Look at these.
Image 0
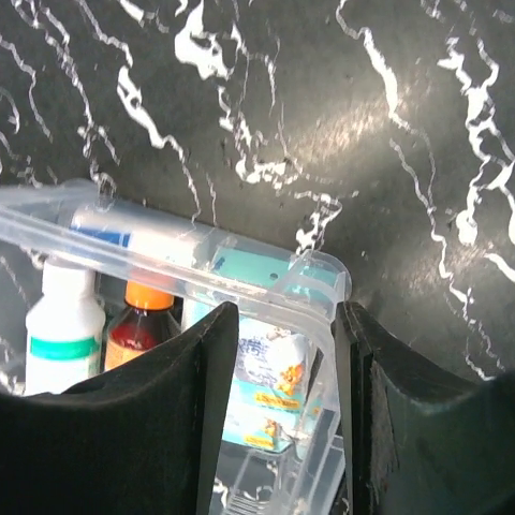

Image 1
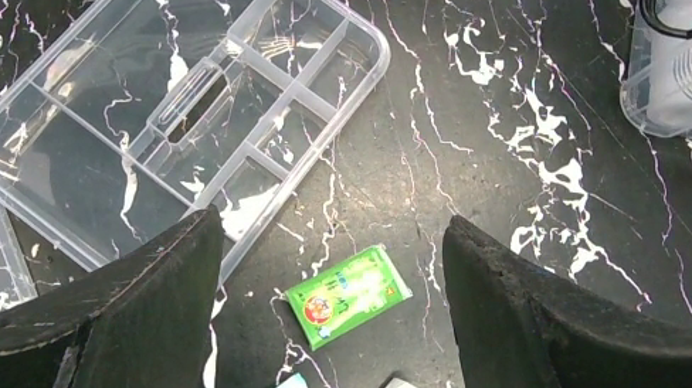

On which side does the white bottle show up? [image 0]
left

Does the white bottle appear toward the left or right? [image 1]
right

